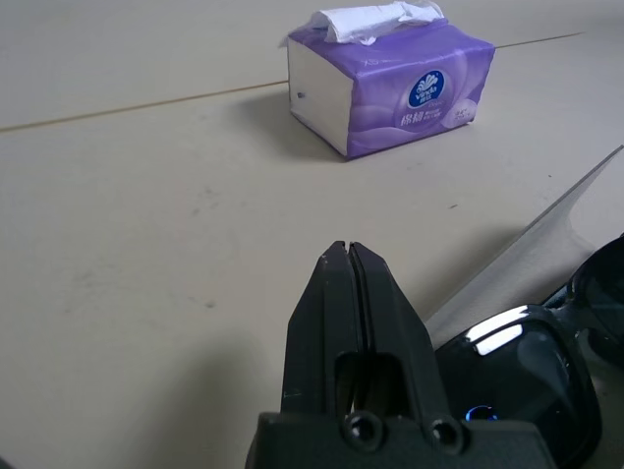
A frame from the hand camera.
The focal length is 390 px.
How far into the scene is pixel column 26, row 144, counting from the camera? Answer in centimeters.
29.0 centimeters

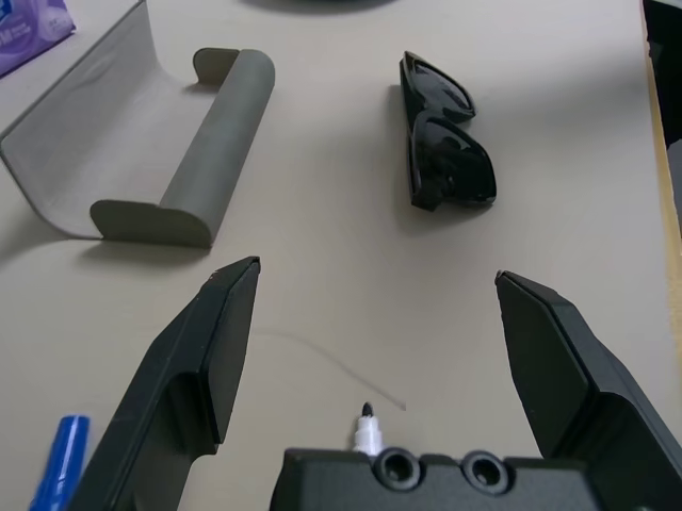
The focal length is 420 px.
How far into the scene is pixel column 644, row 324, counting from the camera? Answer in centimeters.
19.0 centimeters

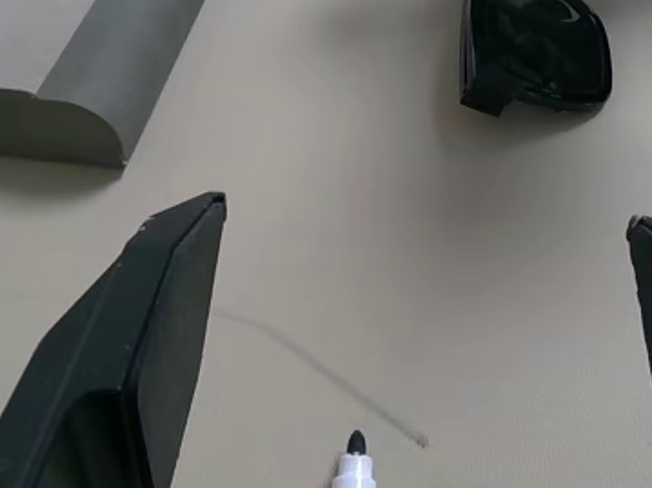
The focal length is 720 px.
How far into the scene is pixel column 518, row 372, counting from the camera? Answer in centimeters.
17.9 centimeters

